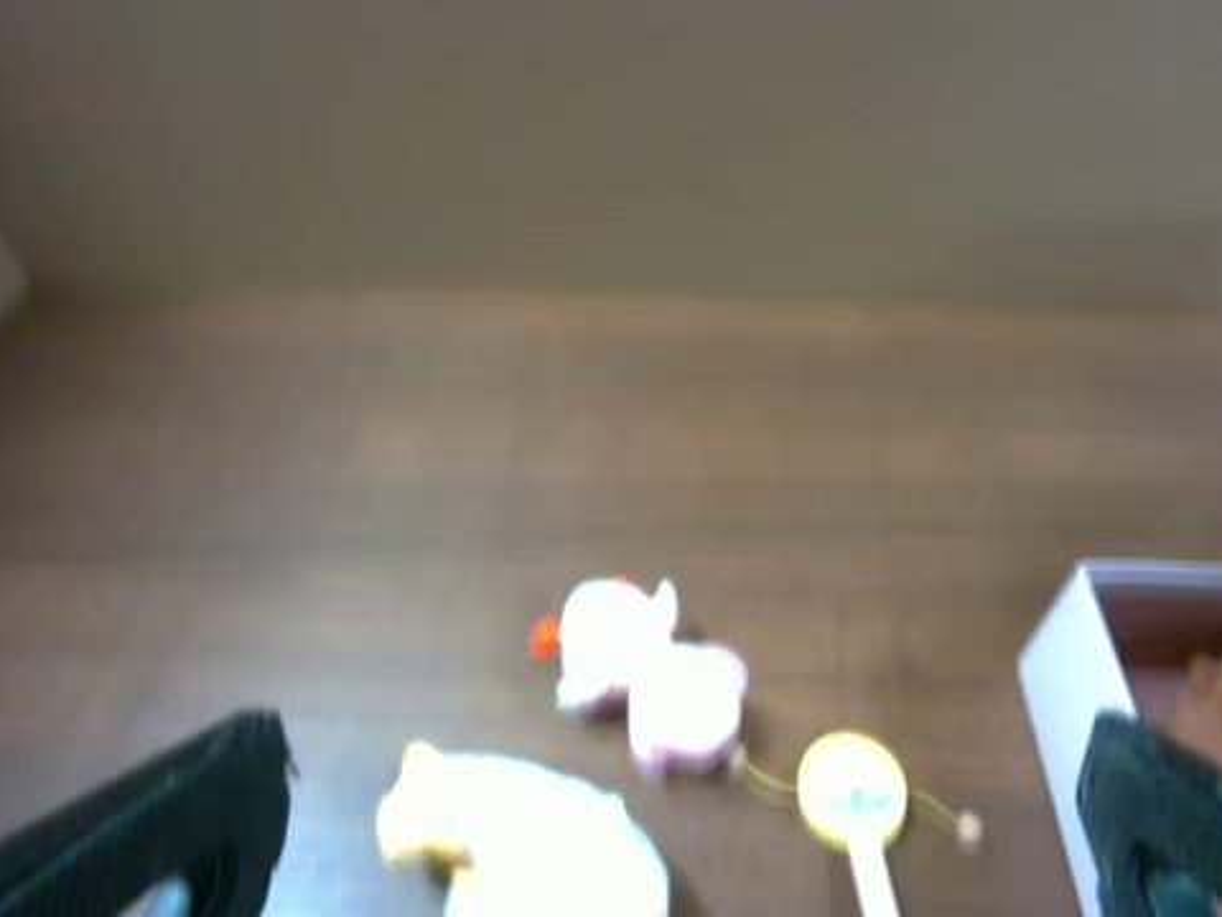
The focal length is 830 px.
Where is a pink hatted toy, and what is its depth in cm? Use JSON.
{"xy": [678, 683], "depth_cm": 37.0}
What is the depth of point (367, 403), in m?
0.580
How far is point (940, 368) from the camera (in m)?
0.614
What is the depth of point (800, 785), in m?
0.388
